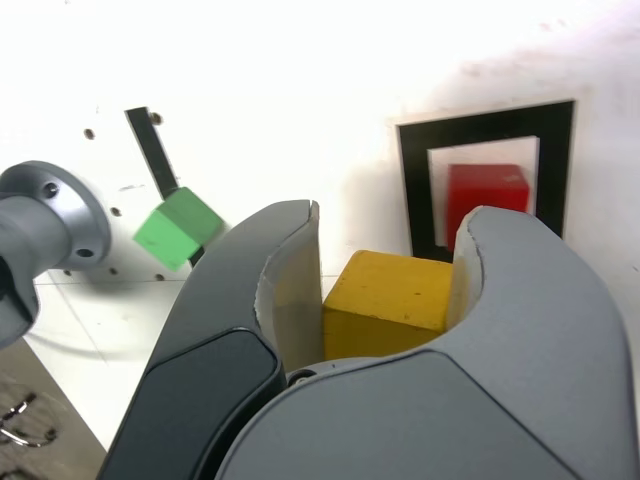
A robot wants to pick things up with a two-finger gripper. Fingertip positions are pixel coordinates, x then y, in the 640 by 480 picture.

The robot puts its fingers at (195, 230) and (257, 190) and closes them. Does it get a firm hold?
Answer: No

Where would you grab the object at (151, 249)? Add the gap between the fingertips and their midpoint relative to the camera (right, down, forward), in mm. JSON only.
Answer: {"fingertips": [[155, 195], [216, 249]], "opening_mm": 62, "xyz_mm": [-103, -14, 306]}

